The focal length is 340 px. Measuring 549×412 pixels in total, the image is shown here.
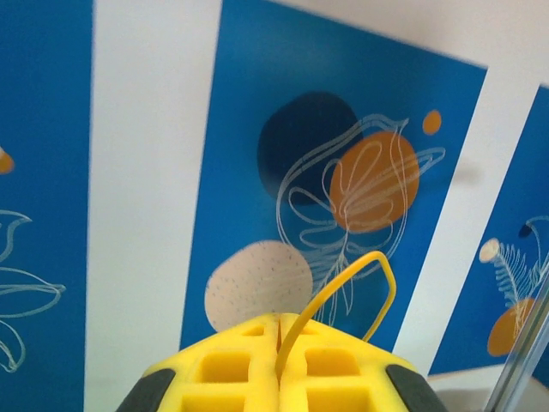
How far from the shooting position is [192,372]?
64 millimetres

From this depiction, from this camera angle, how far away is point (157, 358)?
0.491 meters

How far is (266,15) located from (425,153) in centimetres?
31.5

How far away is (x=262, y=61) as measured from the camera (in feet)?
1.318

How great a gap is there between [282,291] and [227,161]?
0.735ft

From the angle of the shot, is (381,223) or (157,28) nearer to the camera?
(157,28)

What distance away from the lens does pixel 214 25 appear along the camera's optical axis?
14.65 inches

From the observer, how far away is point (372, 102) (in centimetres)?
46.9

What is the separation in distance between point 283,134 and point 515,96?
0.411 meters

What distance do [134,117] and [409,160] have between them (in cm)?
39.7

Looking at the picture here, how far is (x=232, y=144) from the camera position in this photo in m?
0.423

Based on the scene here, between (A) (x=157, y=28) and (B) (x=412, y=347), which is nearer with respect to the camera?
(A) (x=157, y=28)

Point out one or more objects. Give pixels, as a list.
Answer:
- thin yellow cable (331, 289)

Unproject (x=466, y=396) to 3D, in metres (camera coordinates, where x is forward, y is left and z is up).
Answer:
(0.821, -0.470, -0.471)

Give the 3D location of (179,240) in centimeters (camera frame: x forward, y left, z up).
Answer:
(44.1, 12.5, -4.6)

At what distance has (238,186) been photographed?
1.456 ft

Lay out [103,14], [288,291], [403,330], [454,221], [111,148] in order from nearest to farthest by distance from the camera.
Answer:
1. [103,14]
2. [111,148]
3. [288,291]
4. [454,221]
5. [403,330]

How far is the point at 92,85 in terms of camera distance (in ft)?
1.153
